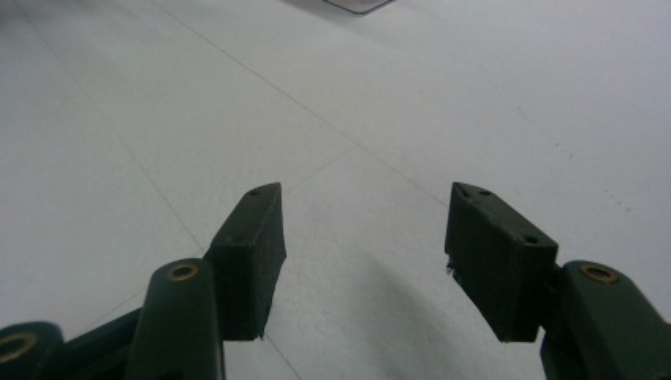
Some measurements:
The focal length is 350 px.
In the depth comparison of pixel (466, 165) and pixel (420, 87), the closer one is pixel (466, 165).
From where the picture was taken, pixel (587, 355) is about 2.1 in away.
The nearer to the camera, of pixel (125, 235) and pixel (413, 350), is pixel (413, 350).
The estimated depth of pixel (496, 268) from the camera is 3.0 in.
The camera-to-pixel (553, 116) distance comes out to 7.7 in.
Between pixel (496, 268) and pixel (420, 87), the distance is 6.4 in.
